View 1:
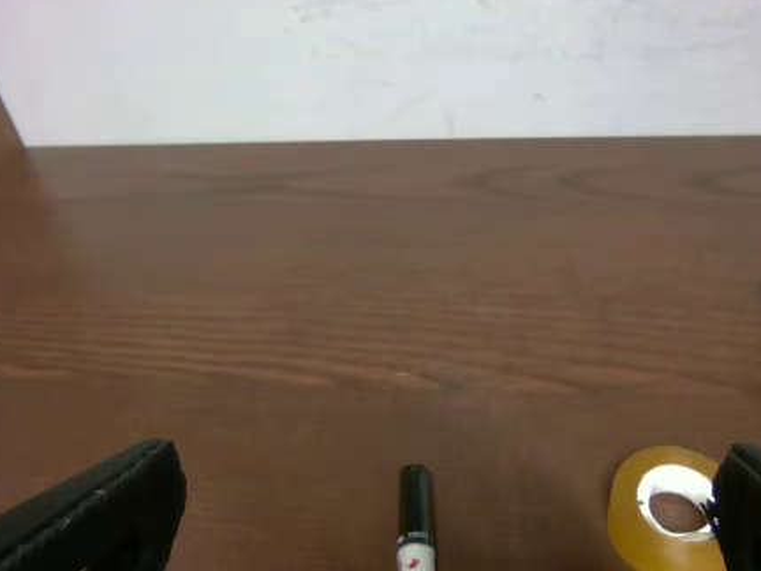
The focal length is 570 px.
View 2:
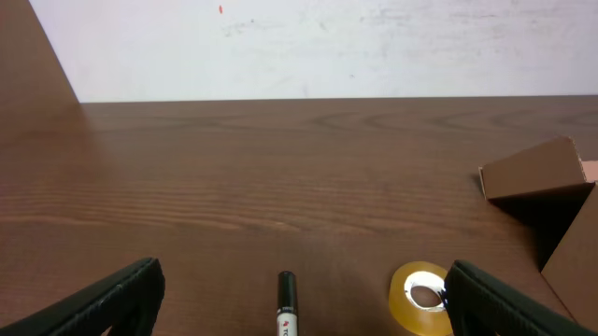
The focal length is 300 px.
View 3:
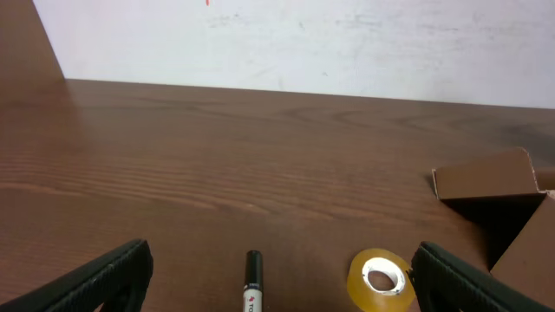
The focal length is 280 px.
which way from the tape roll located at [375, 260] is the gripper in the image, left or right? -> left
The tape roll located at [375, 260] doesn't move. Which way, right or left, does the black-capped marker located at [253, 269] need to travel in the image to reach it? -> right
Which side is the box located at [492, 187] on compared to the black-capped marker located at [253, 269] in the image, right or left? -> right
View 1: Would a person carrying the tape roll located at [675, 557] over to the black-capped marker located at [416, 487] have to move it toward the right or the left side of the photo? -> left
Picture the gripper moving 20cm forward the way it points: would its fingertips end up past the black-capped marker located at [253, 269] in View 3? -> Yes
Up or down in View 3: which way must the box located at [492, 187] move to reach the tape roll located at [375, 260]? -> down
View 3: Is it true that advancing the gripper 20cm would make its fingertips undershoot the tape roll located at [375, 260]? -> No
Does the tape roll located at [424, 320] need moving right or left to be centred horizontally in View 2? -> left
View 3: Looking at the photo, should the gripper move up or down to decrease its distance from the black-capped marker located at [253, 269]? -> down
